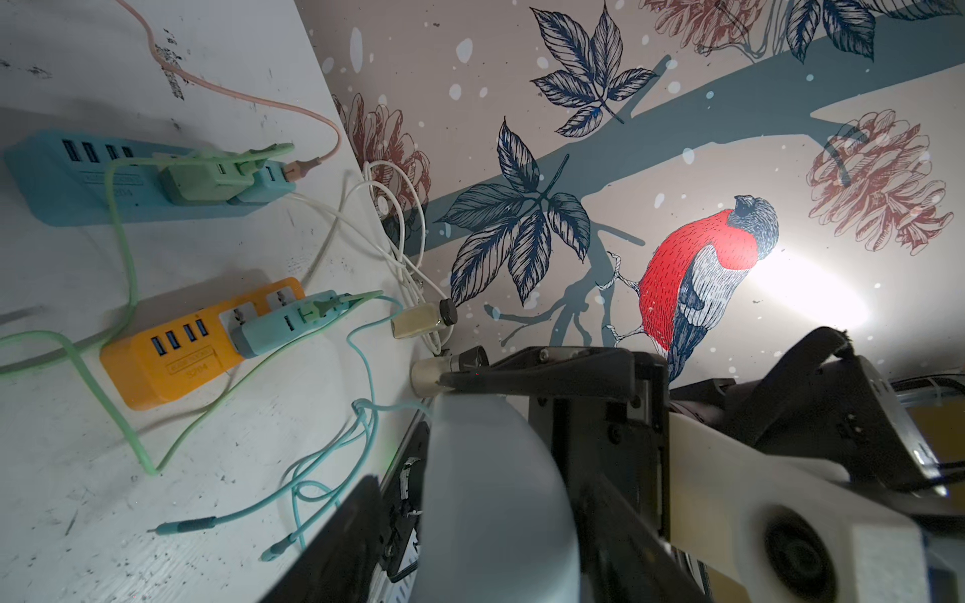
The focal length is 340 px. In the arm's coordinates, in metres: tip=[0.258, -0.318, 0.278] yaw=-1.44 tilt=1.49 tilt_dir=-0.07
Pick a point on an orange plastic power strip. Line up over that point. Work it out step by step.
Orange plastic power strip: at (166, 361)
Going straight down, the gripper lands: left of the image
Error right in the image ~ -0.008 m (measured in the arm's xy plane; from this camera angle, the point appears right of the landing spot)
Error up in the image ~ 0.112 m
Image right, in the arm's axes = (cos(yaw), sin(yaw)) = (cos(-1.44), sin(-1.44)) = (0.130, -0.991)
Image up, in the arm's axes = (-sin(yaw), cos(yaw)) = (0.991, 0.130)
Move = error right * image right + error up * image up = -0.008 * (0.130, -0.991) + 0.112 * (0.991, 0.130) = (0.110, 0.022) m
Goal = tip + move = (0.258, -0.318) + (0.110, 0.022) = (0.368, -0.296) m
Distance to move = sqrt(0.110**2 + 0.022**2) = 0.112 m
Already lined up (within 0.02 m)? 0.112 >= 0.02, so no
